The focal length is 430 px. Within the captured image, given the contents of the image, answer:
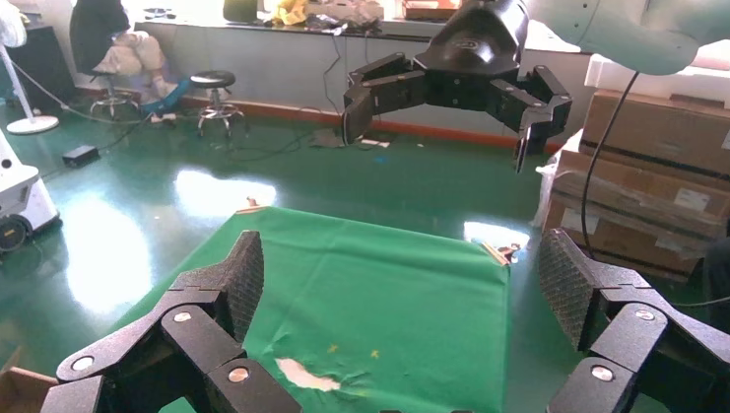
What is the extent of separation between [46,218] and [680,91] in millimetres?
2806

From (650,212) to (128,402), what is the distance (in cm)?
197.8

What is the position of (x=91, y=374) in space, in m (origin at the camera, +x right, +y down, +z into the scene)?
(-0.057, 0.035, 0.088)

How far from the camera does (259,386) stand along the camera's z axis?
0.082 metres

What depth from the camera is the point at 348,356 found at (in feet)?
2.094

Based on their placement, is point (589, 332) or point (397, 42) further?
point (397, 42)

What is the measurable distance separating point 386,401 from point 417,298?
216 millimetres

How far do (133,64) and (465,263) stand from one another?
132.68 inches

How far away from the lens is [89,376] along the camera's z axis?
0.088 metres

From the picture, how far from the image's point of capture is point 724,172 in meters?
1.530

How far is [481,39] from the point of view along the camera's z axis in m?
0.318

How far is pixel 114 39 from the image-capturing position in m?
3.251

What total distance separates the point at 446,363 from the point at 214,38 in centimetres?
338.1

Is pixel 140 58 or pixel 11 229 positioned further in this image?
pixel 140 58

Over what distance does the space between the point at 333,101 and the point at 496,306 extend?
9.230 ft

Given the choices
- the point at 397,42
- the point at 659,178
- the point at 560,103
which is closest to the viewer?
the point at 560,103

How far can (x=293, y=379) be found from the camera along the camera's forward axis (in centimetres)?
59.9

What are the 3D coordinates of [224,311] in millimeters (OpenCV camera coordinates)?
(-39, 29, 119)

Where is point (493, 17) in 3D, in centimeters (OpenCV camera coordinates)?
(9.6, -14.1, 32.1)

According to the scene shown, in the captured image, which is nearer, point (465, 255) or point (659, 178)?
point (465, 255)

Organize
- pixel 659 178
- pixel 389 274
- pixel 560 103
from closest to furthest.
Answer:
pixel 560 103 → pixel 389 274 → pixel 659 178

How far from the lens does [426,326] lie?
695 millimetres

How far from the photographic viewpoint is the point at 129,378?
9.3 centimetres
